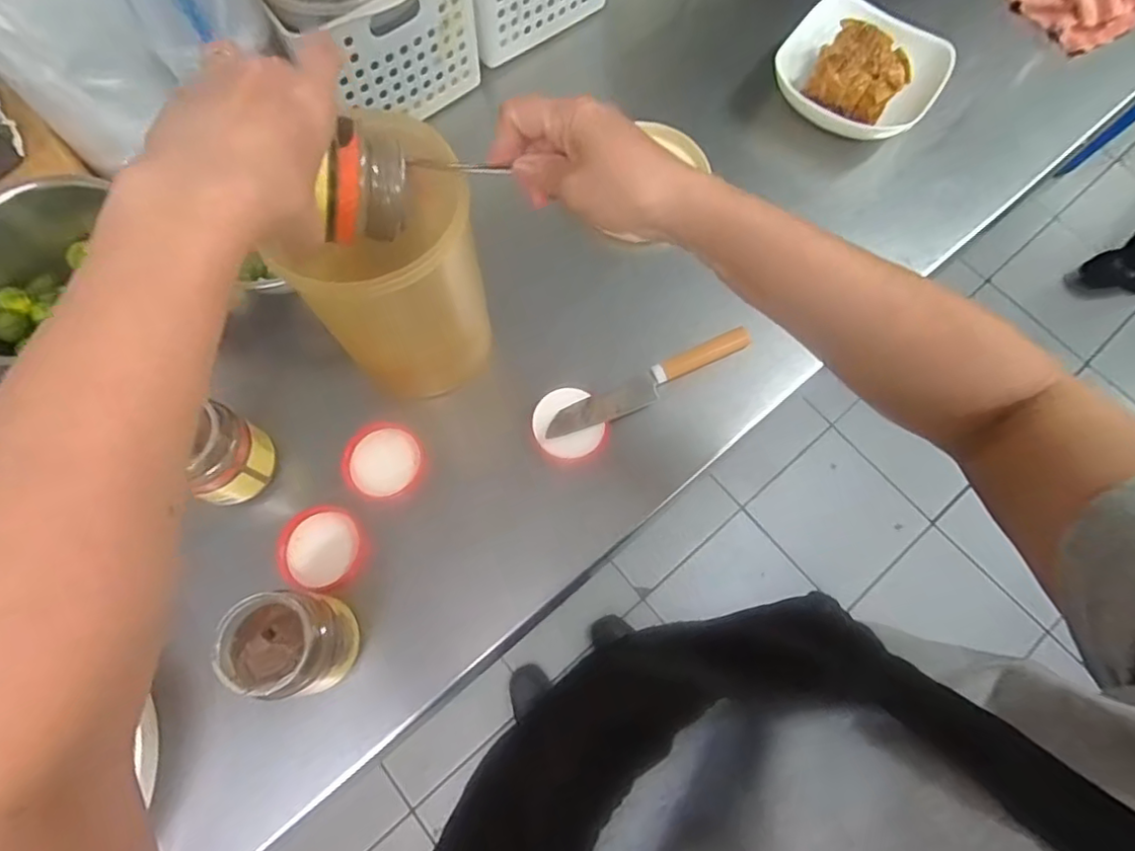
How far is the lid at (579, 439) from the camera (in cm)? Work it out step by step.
Edges: (531, 427), (607, 427)
True size ≈ 6.2 cm
Size in pixels = 607 - 531 = 76 px
Focal length ≈ 600 px
Distance = focal length × true size / size in pixels = 600 × 6.2 / 76 = 48.9 cm
